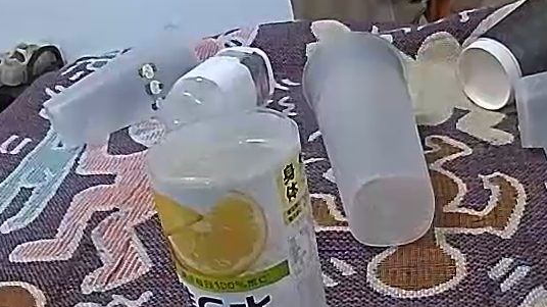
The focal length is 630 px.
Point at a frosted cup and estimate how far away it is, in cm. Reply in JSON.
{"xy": [358, 96], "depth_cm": 44.2}
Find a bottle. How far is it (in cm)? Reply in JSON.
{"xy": [229, 178], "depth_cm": 22.4}
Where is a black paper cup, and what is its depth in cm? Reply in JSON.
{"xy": [546, 31], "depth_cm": 51.4}
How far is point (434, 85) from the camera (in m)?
0.584
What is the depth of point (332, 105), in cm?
46.0
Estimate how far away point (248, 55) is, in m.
0.574
